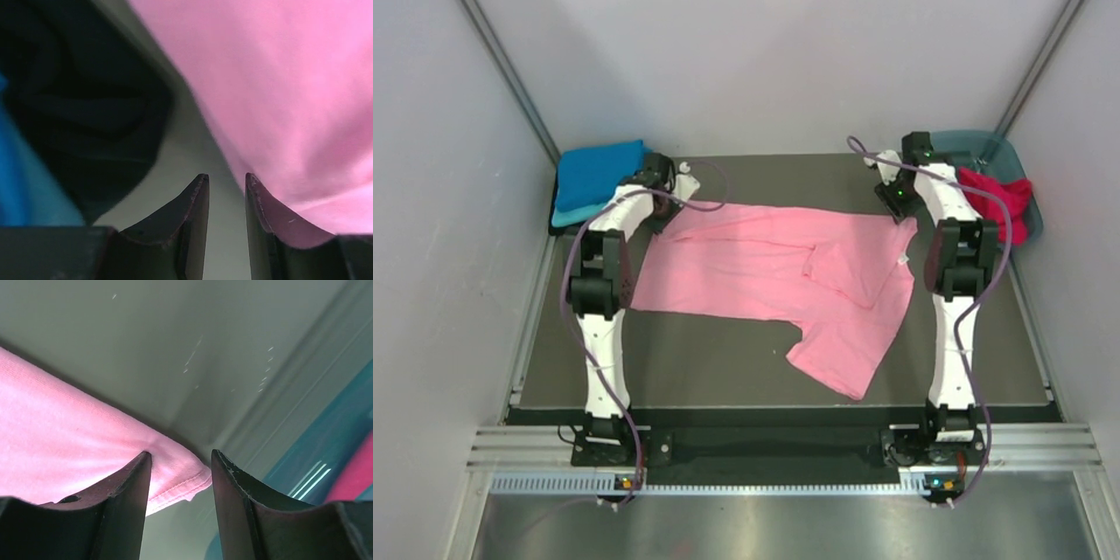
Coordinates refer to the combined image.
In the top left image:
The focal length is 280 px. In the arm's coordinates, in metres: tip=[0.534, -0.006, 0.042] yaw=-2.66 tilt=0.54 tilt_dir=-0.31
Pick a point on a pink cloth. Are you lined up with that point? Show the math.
Pink cloth: at (313, 94)
Going straight down, the gripper lands at: (232, 172)
Error right in the image ≈ 0.038 m
Error up in the image ≈ 0.048 m
Image right, in the arm's axes = (cos(yaw), sin(yaw)) = (cos(-2.66), sin(-2.66)) = (-0.886, -0.463)
Image up, in the arm's axes = (-sin(yaw), cos(yaw)) = (0.463, -0.886)
Move = error right × image right + error up × image up = 0.038 × (-0.886, -0.463) + 0.048 × (0.463, -0.886) = (-0.011, -0.060) m
Goal = tip + move = (0.534, -0.006) + (-0.011, -0.060) = (0.523, -0.066) m
Distance to move = √((-0.011)² + (-0.060)²) = 0.061 m
Lined up (within 0.02 m)? 0.061 ≥ 0.02, so no
